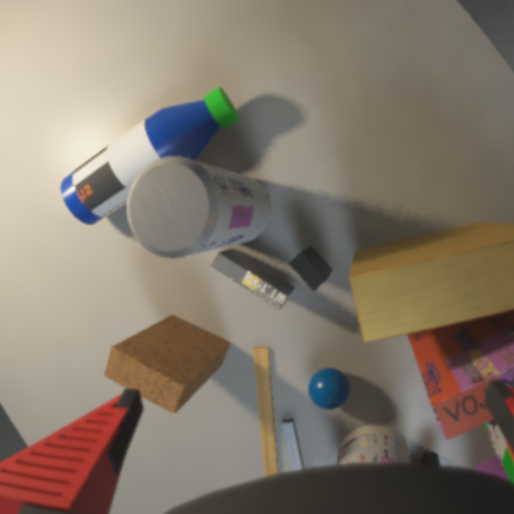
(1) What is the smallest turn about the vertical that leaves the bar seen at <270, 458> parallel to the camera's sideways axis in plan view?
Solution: 86 deg
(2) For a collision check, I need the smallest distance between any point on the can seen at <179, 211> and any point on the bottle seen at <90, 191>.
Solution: 2 cm
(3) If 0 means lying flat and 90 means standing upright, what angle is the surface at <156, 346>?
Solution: 90 deg
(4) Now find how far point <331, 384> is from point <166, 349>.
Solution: 12 cm
